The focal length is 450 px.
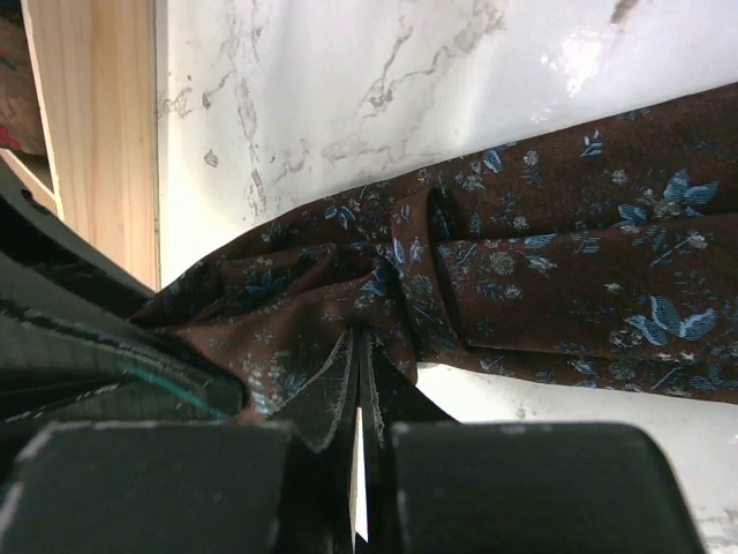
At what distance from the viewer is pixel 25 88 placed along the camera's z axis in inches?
7.98

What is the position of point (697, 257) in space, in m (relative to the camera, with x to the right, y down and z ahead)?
(0.067, -0.004, 0.090)

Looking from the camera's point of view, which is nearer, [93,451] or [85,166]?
[93,451]

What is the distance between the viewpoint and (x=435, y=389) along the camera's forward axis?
0.162 meters

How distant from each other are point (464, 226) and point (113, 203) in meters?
0.196

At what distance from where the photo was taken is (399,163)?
0.142 m

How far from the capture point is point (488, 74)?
116mm

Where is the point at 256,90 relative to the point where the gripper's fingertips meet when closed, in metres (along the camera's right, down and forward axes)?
(-0.041, -0.094, 0.025)

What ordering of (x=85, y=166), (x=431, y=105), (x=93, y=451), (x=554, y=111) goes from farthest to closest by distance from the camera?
(x=85, y=166) → (x=431, y=105) → (x=554, y=111) → (x=93, y=451)

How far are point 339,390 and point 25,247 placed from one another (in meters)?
0.095

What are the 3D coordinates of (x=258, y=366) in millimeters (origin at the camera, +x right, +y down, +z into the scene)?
(-34, 28, 141)

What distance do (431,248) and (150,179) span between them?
0.187m

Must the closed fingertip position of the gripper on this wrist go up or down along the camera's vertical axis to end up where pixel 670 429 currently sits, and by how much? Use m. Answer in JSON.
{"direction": "down", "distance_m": 0.018}

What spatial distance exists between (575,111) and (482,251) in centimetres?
3.9

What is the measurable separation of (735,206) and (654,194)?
0.046 ft

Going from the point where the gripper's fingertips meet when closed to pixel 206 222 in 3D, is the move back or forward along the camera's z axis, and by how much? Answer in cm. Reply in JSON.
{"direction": "forward", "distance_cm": 7.9}

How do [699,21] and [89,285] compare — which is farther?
[89,285]

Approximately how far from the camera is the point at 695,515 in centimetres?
11.6

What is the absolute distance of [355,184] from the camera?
0.513 ft

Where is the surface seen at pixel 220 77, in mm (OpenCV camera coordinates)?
(-61, -83, 186)

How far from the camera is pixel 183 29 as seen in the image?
19.2cm

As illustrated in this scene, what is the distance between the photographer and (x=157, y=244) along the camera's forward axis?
0.891 feet

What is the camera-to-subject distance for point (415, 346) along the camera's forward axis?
0.473 feet

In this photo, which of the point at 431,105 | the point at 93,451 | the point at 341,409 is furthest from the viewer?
the point at 431,105

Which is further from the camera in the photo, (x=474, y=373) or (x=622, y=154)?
(x=474, y=373)

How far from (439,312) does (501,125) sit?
0.052 meters

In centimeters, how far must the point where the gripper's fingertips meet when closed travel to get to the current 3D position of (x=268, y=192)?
8.0
